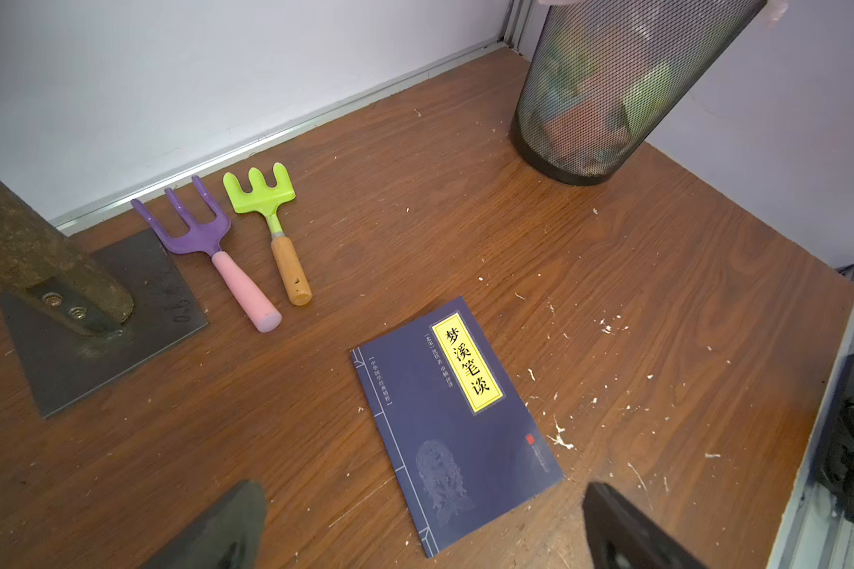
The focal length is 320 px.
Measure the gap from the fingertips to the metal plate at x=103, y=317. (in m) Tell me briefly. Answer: roughly 0.356 m
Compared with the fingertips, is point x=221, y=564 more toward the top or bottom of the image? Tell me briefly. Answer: Point x=221, y=564 is closer to the bottom edge than the fingertips.
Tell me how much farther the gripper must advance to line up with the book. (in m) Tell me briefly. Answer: 0.163 m ahead.
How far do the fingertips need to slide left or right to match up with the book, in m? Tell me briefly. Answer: Close to 0.031 m to the right.
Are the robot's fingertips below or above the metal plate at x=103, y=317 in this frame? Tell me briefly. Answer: In the frame, the robot's fingertips are below the metal plate at x=103, y=317.
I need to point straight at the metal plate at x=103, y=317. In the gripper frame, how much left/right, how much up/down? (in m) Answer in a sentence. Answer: It's 0.293 m to the left and 0.056 m down.
